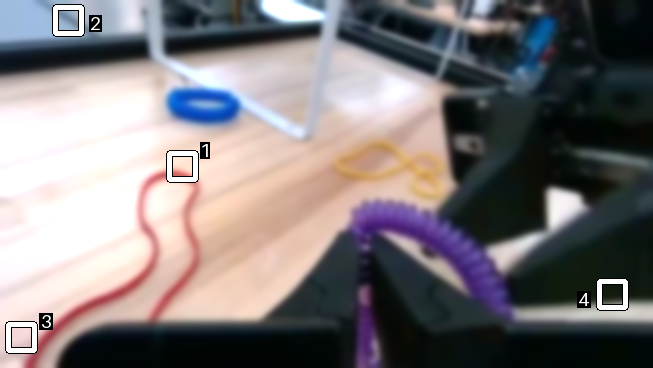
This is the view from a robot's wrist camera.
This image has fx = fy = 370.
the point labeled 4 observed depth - 9.6 centimeters
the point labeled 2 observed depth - 272.7 centimeters
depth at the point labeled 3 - 13.6 centimeters
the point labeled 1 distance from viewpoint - 24.3 centimeters
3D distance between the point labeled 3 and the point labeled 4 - 19.8 centimeters
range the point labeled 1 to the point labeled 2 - 331.6 centimeters
